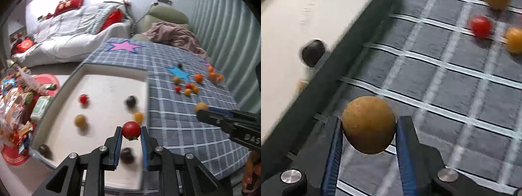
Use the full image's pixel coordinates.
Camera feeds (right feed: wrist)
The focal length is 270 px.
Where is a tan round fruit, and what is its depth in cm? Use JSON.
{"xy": [368, 124], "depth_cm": 11.2}
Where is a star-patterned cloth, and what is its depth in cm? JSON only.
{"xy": [505, 109], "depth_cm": 18.5}
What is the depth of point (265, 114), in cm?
24.4
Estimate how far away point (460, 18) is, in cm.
24.9
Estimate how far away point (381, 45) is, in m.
0.256
